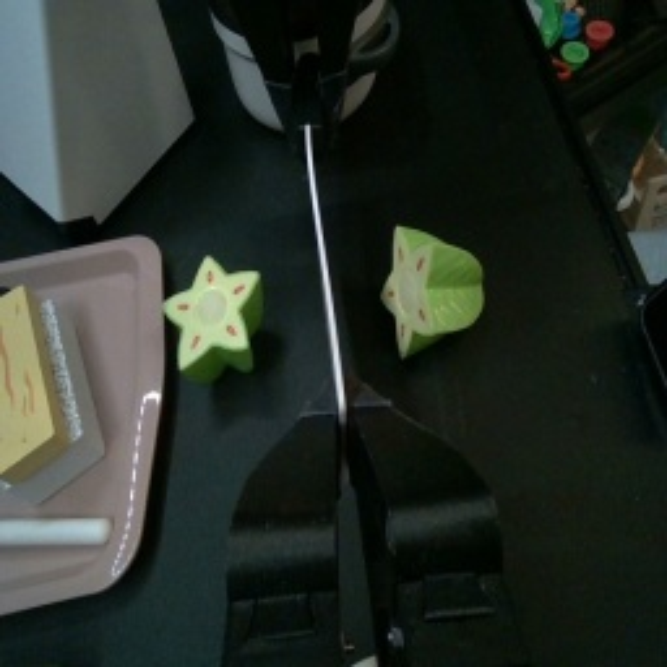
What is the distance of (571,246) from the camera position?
0.238 metres

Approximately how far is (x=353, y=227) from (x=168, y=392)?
0.130 metres

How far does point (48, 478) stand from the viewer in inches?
7.64

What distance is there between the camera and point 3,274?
9.56 inches

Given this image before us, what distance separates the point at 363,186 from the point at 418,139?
0.161 feet

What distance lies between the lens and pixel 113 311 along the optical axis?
0.240 metres

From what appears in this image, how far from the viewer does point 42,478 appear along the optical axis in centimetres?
19.2

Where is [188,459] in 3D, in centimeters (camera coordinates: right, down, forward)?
(-7.4, 4.7, 20.7)

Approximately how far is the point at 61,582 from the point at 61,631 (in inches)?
0.67

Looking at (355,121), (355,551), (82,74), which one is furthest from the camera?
(355,121)

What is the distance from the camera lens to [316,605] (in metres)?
0.069

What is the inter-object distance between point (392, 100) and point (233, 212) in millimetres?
130

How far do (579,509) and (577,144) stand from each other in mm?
181

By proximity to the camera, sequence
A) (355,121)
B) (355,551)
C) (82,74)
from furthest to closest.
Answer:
(355,121) > (82,74) > (355,551)

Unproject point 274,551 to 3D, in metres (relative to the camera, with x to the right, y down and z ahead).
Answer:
(-0.010, 0.028, 0.070)

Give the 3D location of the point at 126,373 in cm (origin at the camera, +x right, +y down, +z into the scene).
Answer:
(-11.5, 1.6, 22.5)

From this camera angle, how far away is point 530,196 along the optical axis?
0.832 feet

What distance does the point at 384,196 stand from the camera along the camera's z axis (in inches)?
10.29

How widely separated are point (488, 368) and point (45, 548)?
0.757 feet

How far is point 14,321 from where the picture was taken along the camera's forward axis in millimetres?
202

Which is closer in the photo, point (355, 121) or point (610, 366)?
point (610, 366)
